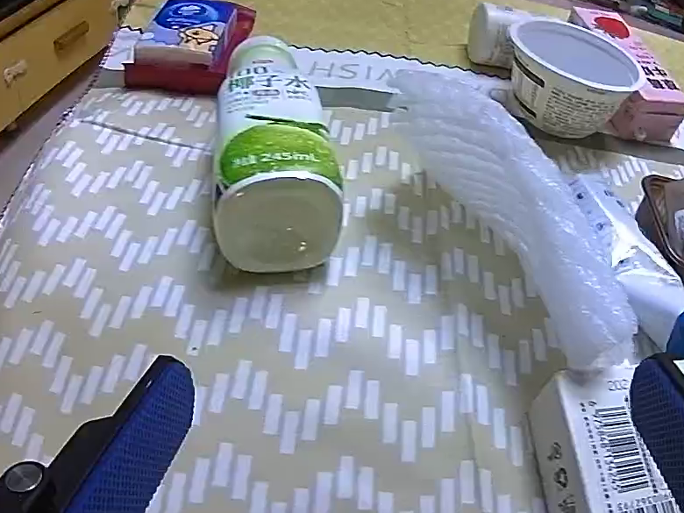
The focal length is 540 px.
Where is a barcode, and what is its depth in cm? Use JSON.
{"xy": [625, 459], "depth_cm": 15.4}
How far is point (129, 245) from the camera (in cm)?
21.5
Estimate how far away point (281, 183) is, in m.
0.188
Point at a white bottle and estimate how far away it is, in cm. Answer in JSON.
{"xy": [488, 32], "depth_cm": 36.4}
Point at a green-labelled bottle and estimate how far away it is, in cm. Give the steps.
Pixel: (274, 156)
Edge pixels: (213, 155), (337, 155)
Apparent span = 337 - 213 = 124 px
Actual span: about 4.8 cm
Depth = focal length * actual span / apparent span = 540 * 4.8 / 124 = 20.9 cm
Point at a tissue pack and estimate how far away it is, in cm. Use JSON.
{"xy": [191, 32], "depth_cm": 30.3}
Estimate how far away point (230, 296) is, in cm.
20.8
